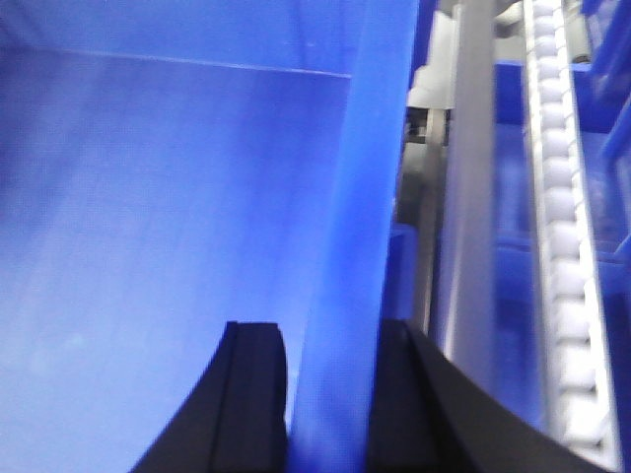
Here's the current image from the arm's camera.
Report the point-to-point distance between the surface at (459, 80) and the surface at (108, 228).
[A] 121.3 cm
[B] 61.8 cm
[C] 16.0 cm
[D] 31.5 cm
[D]

Which lies at a shorter distance from the camera: the surface at (356, 214) or the surface at (369, 128)?
[A] the surface at (356, 214)
[B] the surface at (369, 128)
[A]

need distance the surface at (105, 132) to the surface at (356, 214)
[A] 15.3 cm
[B] 25.1 cm
[B]

distance the surface at (117, 195) and the surface at (369, 128)
[A] 11.5 cm
[B] 35.1 cm
[C] 61.3 cm
[D] 20.1 cm
[D]

